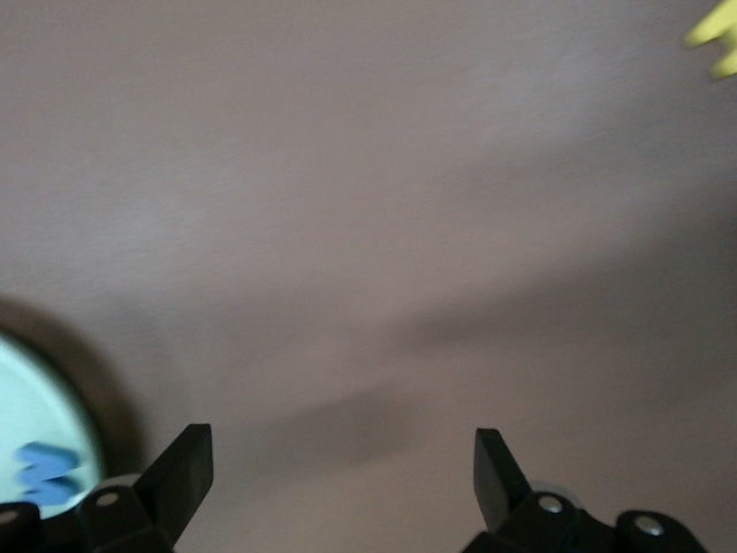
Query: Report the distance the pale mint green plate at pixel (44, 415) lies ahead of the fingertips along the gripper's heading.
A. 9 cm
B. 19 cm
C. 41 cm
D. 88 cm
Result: A
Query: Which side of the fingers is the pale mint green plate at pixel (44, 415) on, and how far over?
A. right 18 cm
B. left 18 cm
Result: B
